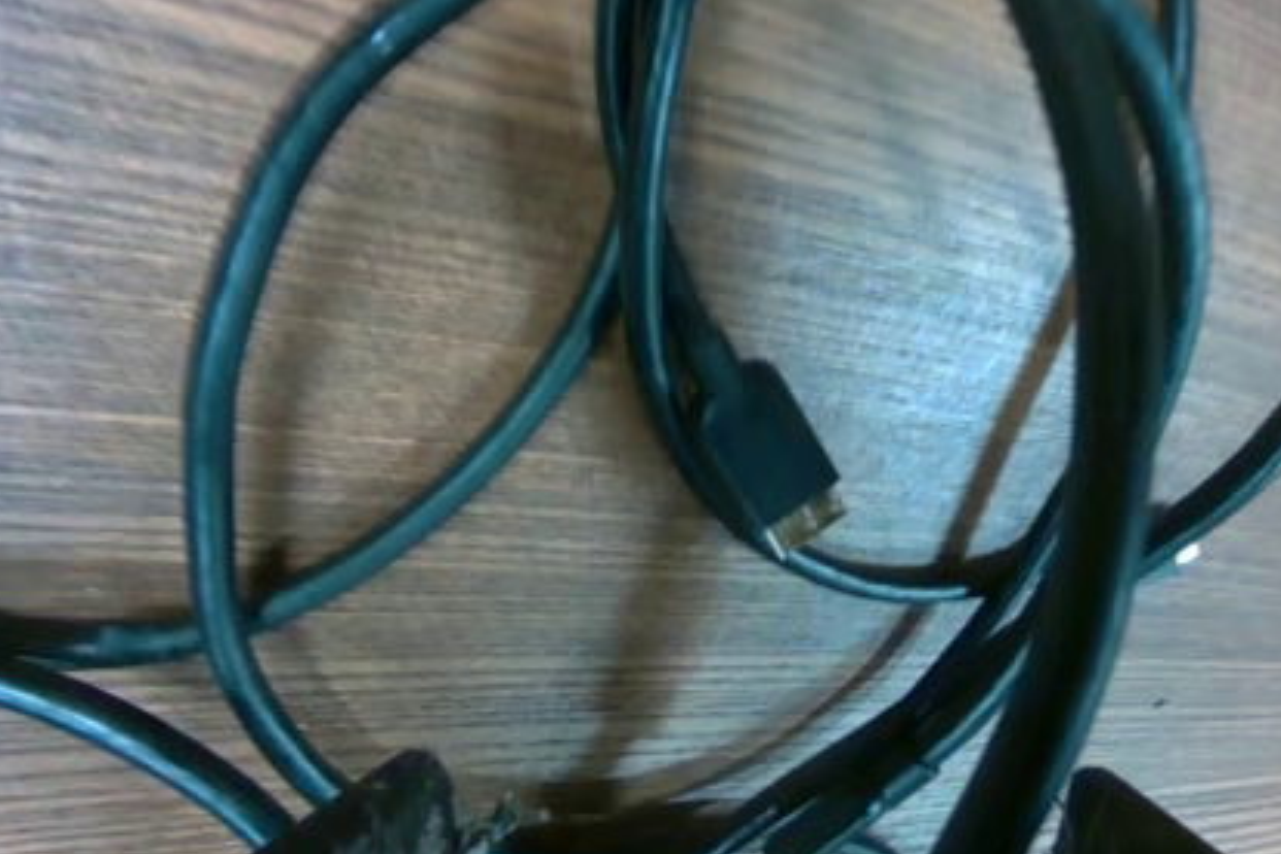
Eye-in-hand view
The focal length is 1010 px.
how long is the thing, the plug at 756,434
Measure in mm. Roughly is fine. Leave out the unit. 28
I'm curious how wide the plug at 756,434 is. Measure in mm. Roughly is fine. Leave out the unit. 16
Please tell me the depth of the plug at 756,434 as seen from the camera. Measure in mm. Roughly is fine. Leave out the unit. 150
